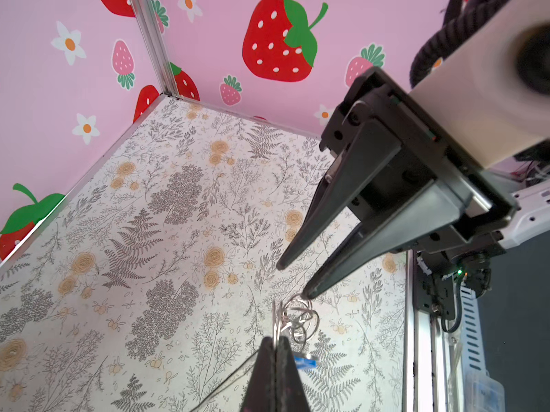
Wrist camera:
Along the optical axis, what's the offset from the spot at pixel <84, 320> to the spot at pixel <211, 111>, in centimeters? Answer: 29.1cm
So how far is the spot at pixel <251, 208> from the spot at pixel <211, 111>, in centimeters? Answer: 33.1cm
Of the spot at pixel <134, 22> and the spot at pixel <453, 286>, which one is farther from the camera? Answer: The spot at pixel <134, 22>
